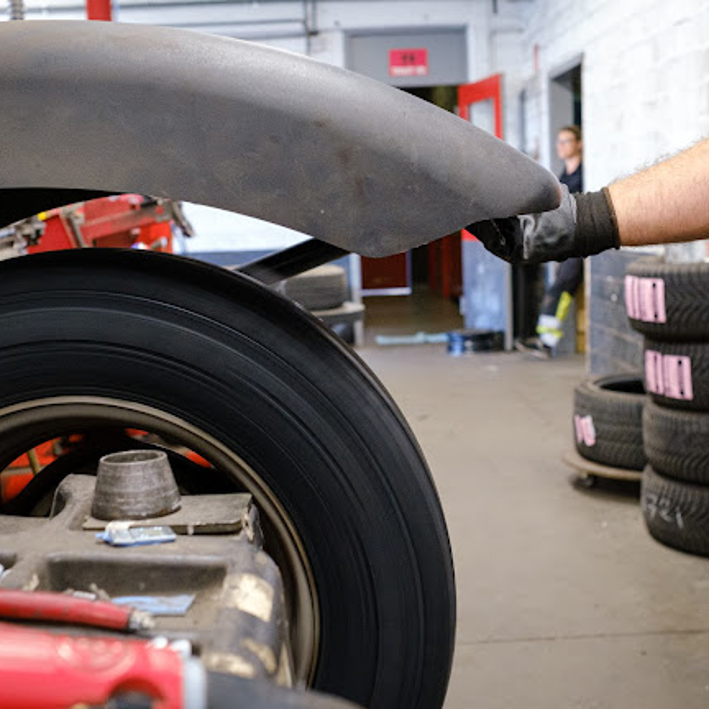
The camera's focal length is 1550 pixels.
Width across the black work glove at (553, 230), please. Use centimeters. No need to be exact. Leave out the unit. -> 11
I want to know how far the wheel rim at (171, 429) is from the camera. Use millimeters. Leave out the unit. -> 2156
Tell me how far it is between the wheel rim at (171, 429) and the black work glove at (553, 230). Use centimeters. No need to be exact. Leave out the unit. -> 63
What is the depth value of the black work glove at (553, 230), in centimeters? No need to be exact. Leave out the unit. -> 226
